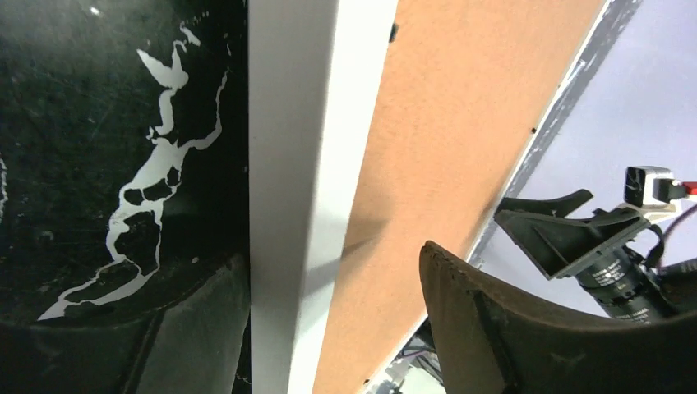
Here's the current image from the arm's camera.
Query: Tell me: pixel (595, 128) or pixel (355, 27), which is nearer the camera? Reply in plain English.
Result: It's pixel (355, 27).
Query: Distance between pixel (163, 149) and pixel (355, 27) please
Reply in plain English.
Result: It comes to 6.3 cm.
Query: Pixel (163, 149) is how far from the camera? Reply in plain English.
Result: Roughly 9.8 cm.
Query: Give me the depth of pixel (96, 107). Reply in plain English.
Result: Maybe 8.1 cm.
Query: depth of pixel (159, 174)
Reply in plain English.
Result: 10.1 cm from the camera.
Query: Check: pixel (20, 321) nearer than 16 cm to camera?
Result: yep
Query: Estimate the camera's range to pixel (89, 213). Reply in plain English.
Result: Approximately 9.2 cm.
